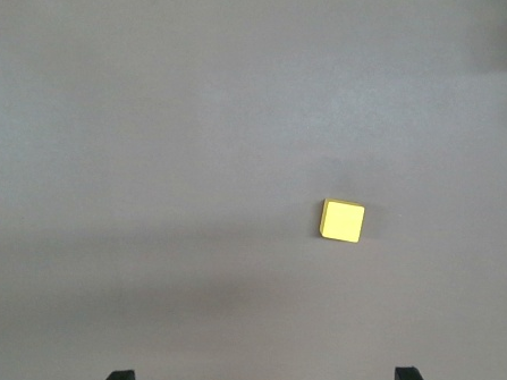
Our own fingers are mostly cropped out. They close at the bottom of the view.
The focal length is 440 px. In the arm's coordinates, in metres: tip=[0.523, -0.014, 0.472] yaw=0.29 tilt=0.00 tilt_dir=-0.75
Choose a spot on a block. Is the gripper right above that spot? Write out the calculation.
Block: pixel (343, 220)
Where the gripper would land: (284, 219)
Error right in the image ~ 0.080 m
Error up in the image ~ 0.002 m
Image right, in the arm's axes = (cos(yaw), sin(yaw)) = (cos(0.29), sin(0.29)) = (0.958, 0.286)
Image up, in the arm's axes = (-sin(yaw), cos(yaw)) = (-0.286, 0.958)
Move = error right * image right + error up * image up = 0.080 * (0.958, 0.286) + 0.002 * (-0.286, 0.958) = (0.076, 0.025) m
Goal = tip + move = (0.523, -0.014) + (0.076, 0.025) = (0.599, 0.011) m
Distance to move = sqrt(0.076**2 + 0.025**2) = 0.080 m
Lined up (within 0.02 m)? 0.080 >= 0.02, so no
